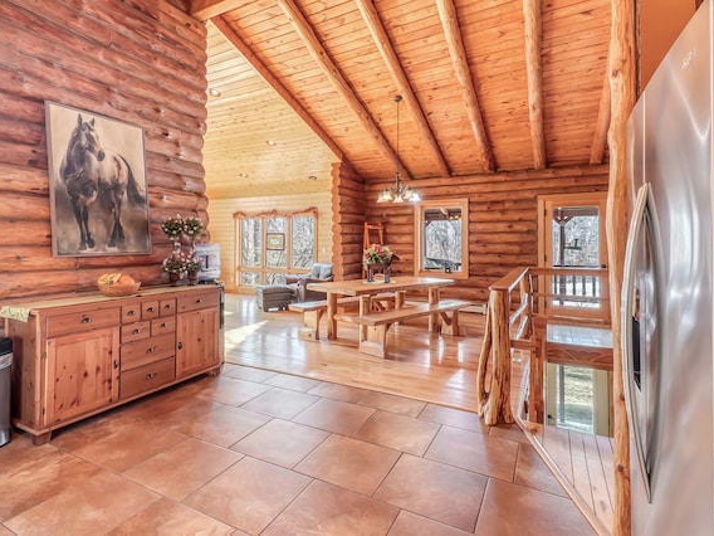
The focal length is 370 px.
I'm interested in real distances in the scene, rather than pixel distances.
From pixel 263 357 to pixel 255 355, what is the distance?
16 centimetres

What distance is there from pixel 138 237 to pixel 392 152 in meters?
4.86

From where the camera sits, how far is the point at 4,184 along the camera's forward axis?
2592 mm

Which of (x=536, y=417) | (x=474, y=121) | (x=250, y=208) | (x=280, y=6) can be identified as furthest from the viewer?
(x=250, y=208)

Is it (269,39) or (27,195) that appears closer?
(27,195)

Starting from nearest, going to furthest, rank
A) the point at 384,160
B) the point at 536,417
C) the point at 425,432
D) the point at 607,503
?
1. the point at 607,503
2. the point at 425,432
3. the point at 536,417
4. the point at 384,160

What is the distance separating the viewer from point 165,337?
3206 mm

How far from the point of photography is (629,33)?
172cm

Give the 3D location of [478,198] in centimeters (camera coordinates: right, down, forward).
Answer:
(239, -138, 741)

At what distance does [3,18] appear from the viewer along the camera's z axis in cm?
256

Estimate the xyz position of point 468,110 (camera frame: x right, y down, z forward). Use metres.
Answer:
(1.62, -2.31, 5.48)

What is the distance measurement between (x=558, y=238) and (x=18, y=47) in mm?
7479

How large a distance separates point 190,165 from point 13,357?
2384 millimetres

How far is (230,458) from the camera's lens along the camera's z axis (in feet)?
7.49

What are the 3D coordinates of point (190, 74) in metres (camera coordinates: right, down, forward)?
(-1.82, -2.10, 3.99)

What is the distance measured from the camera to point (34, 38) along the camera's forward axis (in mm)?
2730

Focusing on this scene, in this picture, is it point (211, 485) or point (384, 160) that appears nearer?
point (211, 485)

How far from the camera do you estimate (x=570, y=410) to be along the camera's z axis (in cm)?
724

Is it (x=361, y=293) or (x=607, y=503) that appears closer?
(x=607, y=503)

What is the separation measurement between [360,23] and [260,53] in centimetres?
160

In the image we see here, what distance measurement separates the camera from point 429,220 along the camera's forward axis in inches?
314

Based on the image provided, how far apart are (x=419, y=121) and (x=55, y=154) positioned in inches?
190

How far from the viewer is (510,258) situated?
714 centimetres
